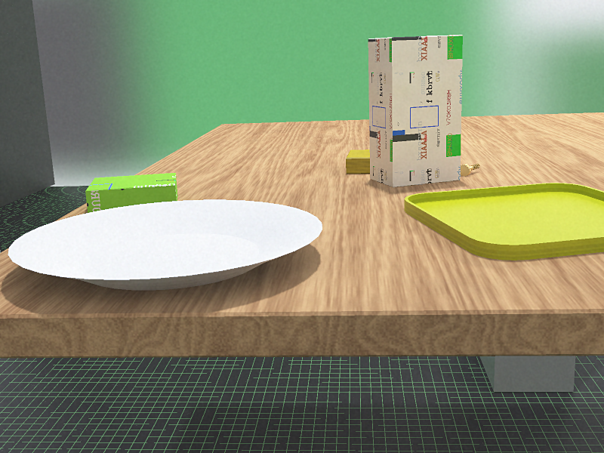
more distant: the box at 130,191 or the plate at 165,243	The box
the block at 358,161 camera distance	89.0 cm
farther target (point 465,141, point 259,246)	Point 465,141
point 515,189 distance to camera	72.5 cm
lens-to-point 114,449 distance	173.5 cm
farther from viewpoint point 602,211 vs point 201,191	Point 201,191
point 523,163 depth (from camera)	92.5 cm
